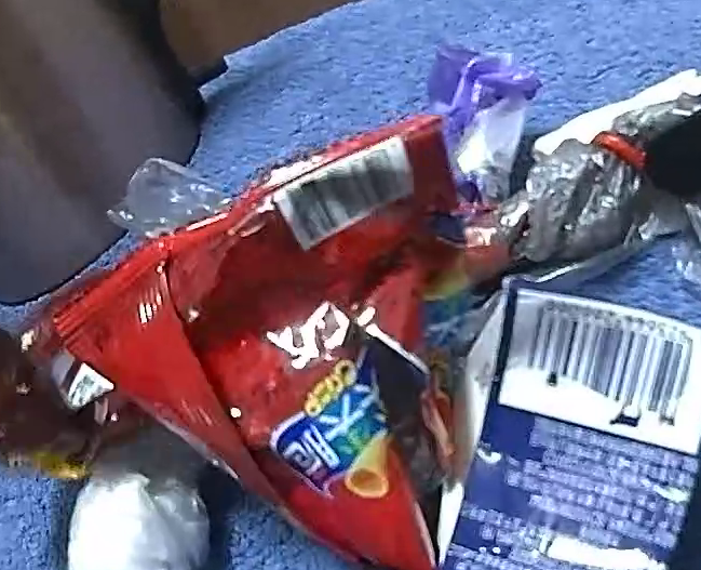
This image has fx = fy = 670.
Where along the depth axis is the spot at pixel column 186, row 43, counting from the camera?
(A) 56.1 cm
(B) 153.1 cm
(C) 253.0 cm
(D) 92.6 cm
=> D
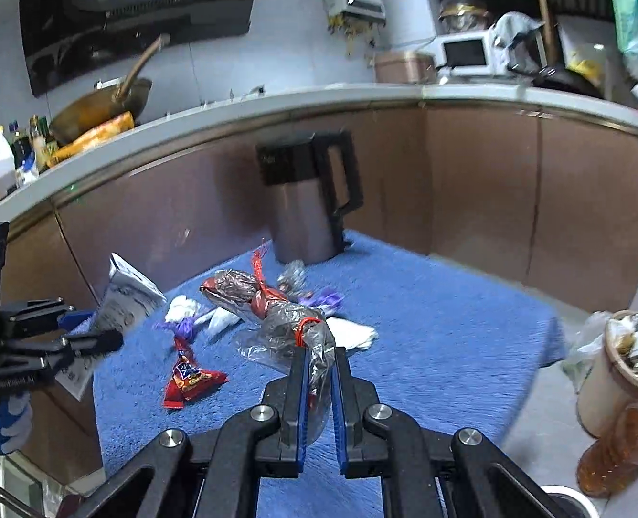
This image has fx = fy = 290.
Where along the depth axis is the red snack packet at column 189, row 379, counting from the camera?
(A) 30.3 cm
(B) 88.3 cm
(C) 51.8 cm
(D) 150.7 cm
=> A
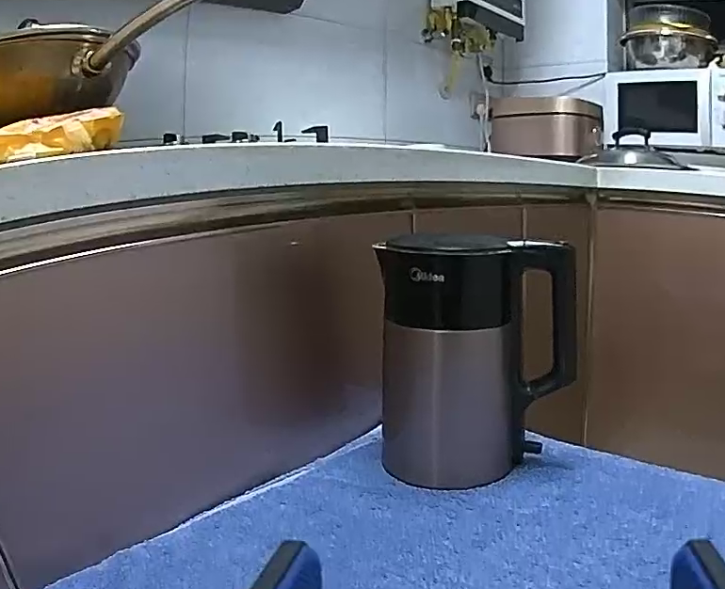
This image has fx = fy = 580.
Where along the depth axis is the kitchen counter at column 223, row 183, counting from the camera?
(A) 203.7 cm
(B) 26.9 cm
(C) 103.7 cm
(D) 52.8 cm
=> D
